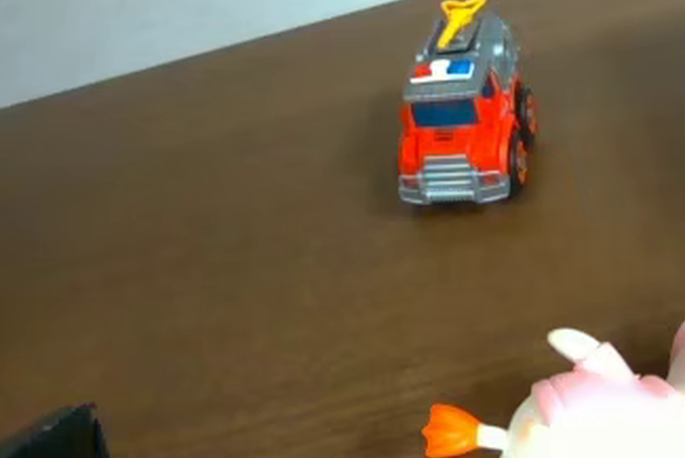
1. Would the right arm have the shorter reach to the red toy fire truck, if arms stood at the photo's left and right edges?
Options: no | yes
yes
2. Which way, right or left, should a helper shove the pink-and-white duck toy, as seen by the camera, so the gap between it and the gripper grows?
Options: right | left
right
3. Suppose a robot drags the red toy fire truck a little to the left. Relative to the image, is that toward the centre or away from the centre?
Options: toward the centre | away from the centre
toward the centre
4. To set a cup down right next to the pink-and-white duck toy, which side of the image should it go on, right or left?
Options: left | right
right
